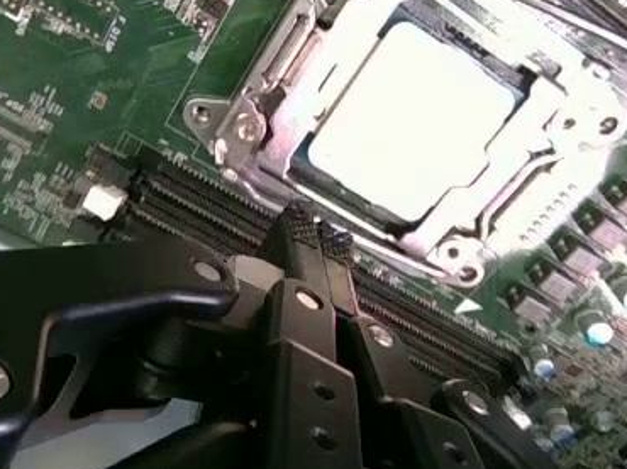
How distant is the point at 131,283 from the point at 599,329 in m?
0.17

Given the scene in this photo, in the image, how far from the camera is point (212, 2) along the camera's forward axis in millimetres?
170

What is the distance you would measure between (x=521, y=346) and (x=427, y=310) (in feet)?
0.12

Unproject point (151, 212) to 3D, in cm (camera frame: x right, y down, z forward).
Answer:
(-4.7, -0.6, 19.3)

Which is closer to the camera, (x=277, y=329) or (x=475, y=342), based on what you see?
(x=277, y=329)

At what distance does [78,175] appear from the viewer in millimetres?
191

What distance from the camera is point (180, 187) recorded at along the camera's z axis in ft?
0.62

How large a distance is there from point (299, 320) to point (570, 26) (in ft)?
0.37

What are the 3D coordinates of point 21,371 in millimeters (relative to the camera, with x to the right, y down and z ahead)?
(-33, 15, 71)

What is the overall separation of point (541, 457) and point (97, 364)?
7.4cm

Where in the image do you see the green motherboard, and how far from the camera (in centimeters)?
(68, 49), 17.4 centimeters

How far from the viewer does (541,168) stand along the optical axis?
191 mm

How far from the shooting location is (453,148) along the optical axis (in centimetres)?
18.4

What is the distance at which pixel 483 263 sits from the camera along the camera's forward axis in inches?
8.28

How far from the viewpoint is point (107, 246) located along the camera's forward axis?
10.4 cm

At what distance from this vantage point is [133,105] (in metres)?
0.18

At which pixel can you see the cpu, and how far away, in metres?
[414, 126], 0.180 metres

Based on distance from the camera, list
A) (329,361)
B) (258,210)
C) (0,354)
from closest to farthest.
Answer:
(0,354), (329,361), (258,210)

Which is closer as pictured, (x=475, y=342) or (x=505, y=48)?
(x=505, y=48)
